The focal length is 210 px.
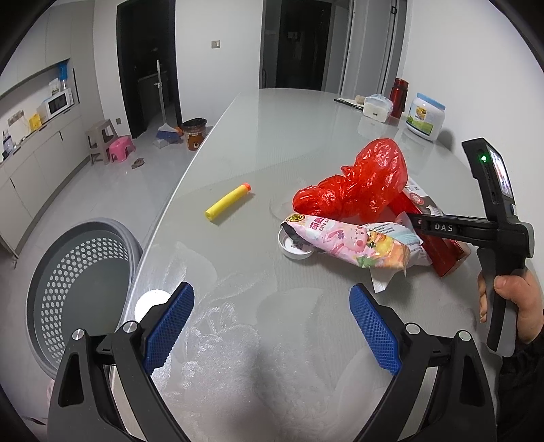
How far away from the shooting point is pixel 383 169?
0.604 ft

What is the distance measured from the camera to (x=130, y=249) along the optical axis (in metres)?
0.219

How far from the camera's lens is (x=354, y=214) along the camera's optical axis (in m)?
0.208

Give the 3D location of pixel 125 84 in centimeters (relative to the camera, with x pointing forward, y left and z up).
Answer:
(160.8, 180.5, 176.2)

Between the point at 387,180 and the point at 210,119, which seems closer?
the point at 387,180

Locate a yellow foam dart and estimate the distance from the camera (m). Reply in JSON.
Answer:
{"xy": [230, 202], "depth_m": 0.245}

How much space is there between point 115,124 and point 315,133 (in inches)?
115.35

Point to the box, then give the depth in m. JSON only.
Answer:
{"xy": [439, 252], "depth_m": 0.190}

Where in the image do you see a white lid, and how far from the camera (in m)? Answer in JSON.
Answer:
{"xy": [294, 245], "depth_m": 0.210}

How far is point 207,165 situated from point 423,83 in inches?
44.78

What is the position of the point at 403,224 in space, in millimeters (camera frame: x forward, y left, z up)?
(211, -153, 4)

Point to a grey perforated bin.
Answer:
(78,289)

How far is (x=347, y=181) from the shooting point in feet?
0.671

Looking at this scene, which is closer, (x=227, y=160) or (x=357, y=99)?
(x=227, y=160)

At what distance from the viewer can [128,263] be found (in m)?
0.303

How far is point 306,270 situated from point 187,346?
0.428 ft

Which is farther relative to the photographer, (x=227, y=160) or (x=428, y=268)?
(x=227, y=160)

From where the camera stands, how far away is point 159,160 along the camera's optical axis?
68.38 inches

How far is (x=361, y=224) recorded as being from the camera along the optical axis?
0.217 metres

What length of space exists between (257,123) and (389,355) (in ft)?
1.651

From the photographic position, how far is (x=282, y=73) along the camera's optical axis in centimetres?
273.3
